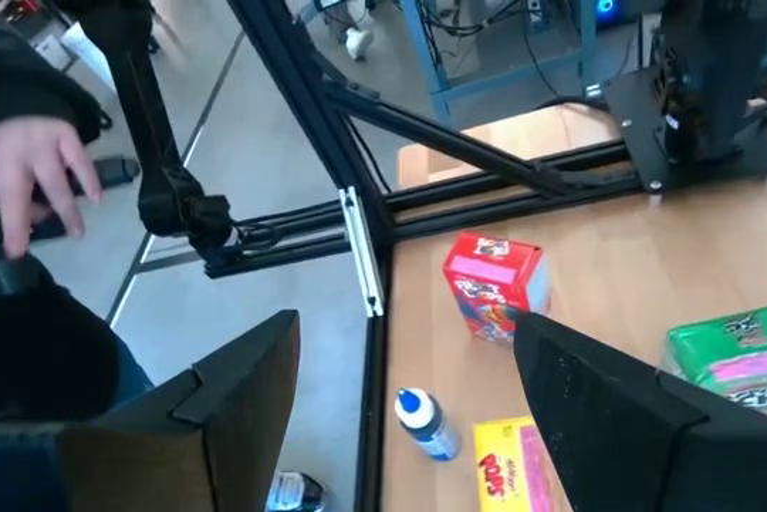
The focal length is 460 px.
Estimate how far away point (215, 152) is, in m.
2.74
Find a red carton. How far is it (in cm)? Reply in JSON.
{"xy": [494, 269], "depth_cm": 37.2}
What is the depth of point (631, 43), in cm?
178.5
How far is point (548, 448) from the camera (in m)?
0.09
